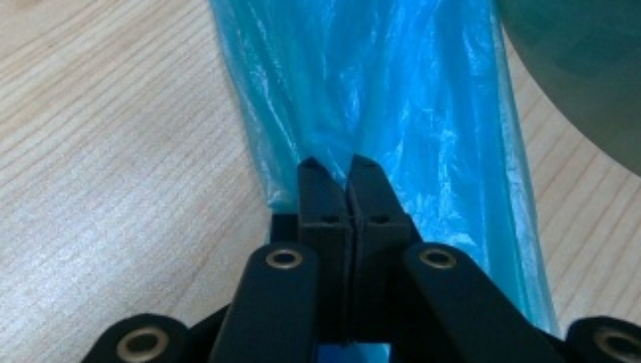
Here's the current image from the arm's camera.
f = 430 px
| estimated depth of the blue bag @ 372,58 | 11.3 centimetres |
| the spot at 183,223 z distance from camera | 10.7 centimetres |
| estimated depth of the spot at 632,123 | 11.6 centimetres |
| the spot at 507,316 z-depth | 6.0 centimetres |
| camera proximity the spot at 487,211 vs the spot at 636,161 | the spot at 487,211 |
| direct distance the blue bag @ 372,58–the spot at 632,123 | 6.9 centimetres |
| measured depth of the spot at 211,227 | 10.8 centimetres |
